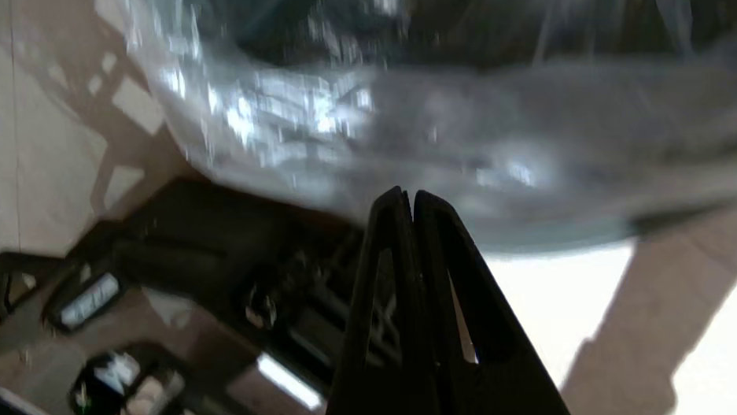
Input: Is the spot at pixel 654,328 less than 1 m away from where the picture was taken?
Output: Yes
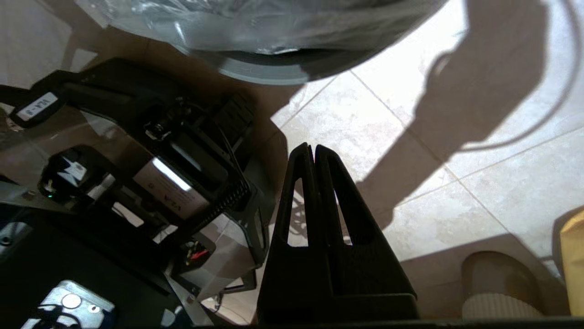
Input: Is the new bag at 255,23 less than 0.1 m away from where the picture was taken?
Output: No
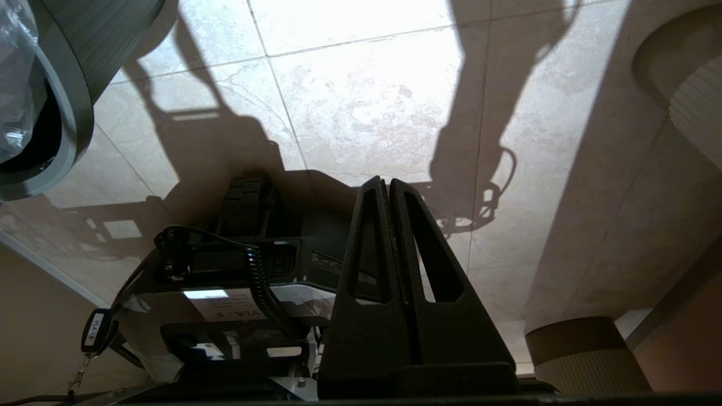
Input: Is the bin at 67,141 less than 0.46 m away from where the picture was taken?
Output: Yes
